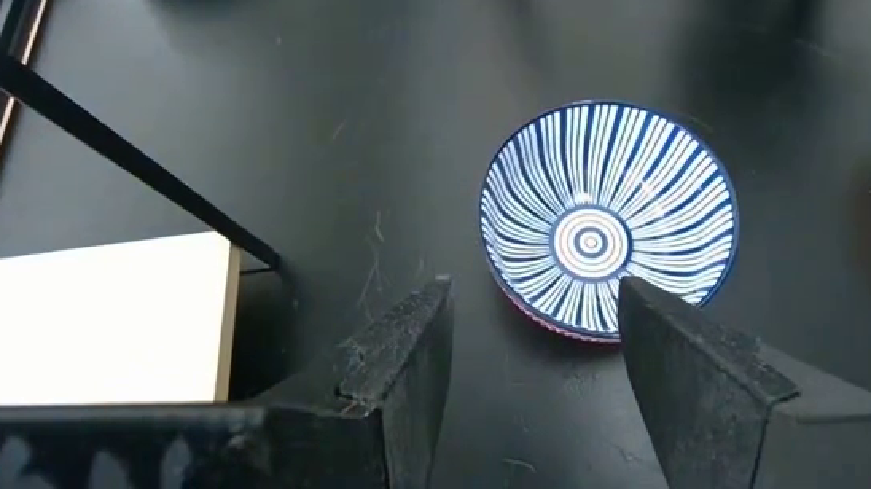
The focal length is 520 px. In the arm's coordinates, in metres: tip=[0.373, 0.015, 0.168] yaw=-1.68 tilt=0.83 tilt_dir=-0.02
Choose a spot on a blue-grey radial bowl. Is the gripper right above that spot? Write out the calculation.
Blue-grey radial bowl: pixel (609, 226)
Spot straight below the gripper: (543, 399)
Error right in the image ≈ 0.040 m
Error up in the image ≈ 0.089 m
Image right, in the arm's axes = (cos(yaw), sin(yaw)) = (cos(-1.68), sin(-1.68)) = (-0.109, -0.994)
Image up, in the arm's axes = (-sin(yaw), cos(yaw)) = (0.994, -0.109)
Move = error right × image right + error up × image up = 0.040 × (-0.109, -0.994) + 0.089 × (0.994, -0.109) = (0.084, -0.049) m
Goal = tip + move = (0.373, 0.015) + (0.084, -0.049) = (0.457, -0.034) m
Distance to move = √(0.084² + (-0.049)²) = 0.097 m
Lined up (within 0.02 m)? 0.097 ≥ 0.02, so no
